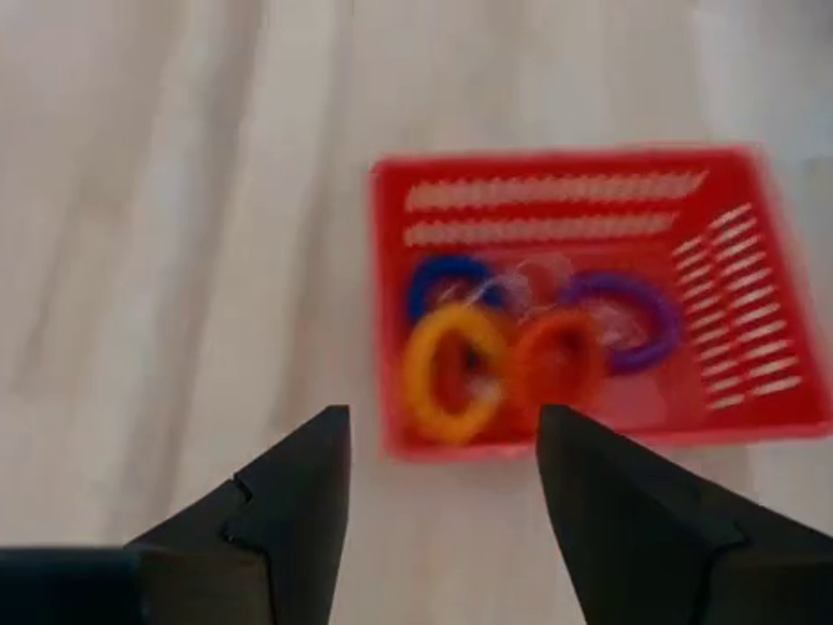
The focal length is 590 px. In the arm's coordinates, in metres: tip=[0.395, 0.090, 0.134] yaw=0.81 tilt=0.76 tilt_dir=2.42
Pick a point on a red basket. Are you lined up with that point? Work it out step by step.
Red basket: at (658, 215)
Where the gripper would land if it went straight down: (424, 505)
Gap right in the image ≈ 0.103 m
Gap up in the image ≈ 0.119 m
Image right, in the arm's axes = (cos(yaw), sin(yaw)) = (cos(0.81), sin(0.81)) = (0.689, 0.724)
Image up, in the arm's axes = (-sin(yaw), cos(yaw)) = (-0.724, 0.689)
Move = gap right * image right + gap up * image up = 0.103 * (0.689, 0.724) + 0.119 * (-0.724, 0.689) = (-0.015, 0.157) m
Target = tip + move = (0.395, 0.090) + (-0.015, 0.157) = (0.380, 0.247) m
Distance to move = sqrt((-0.015)^2 + 0.157^2) = 0.158 m
Lined up (within 0.02 m)? 0.158 >= 0.02, so no
